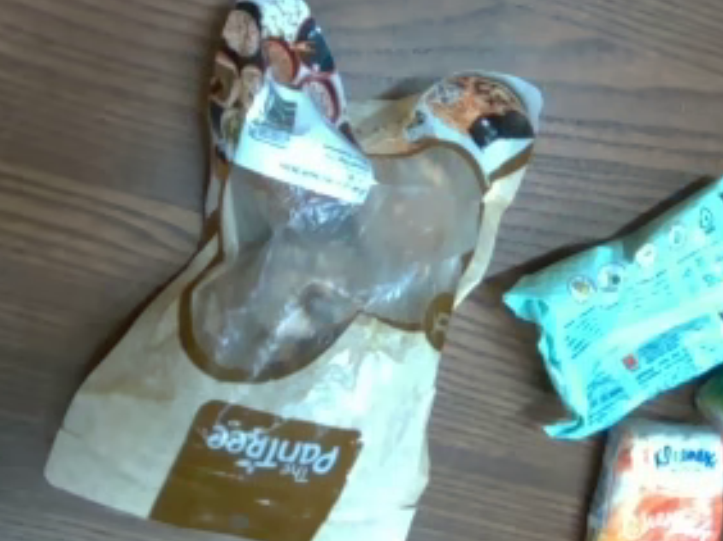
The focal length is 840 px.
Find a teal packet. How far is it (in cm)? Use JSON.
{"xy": [644, 306], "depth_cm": 35.3}
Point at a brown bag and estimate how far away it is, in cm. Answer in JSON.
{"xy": [252, 406], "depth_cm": 31.3}
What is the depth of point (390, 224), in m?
0.316
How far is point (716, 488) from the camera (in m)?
0.361
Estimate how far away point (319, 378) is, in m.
0.320
